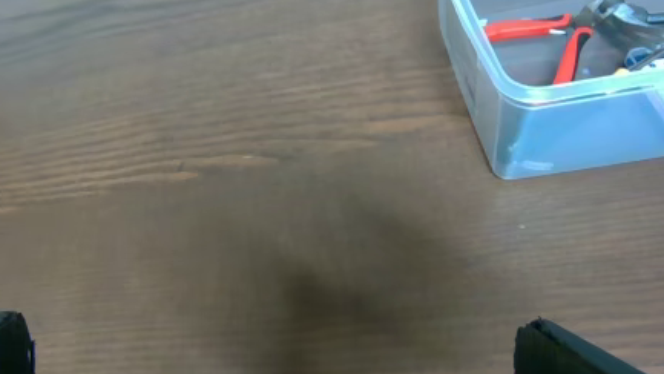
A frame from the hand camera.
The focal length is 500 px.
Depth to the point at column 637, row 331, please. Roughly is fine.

11 in

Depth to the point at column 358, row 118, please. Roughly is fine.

15 in

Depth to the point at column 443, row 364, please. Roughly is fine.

11 in

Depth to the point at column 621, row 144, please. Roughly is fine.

12 in

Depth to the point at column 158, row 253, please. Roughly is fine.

13 in

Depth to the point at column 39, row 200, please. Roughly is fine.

15 in

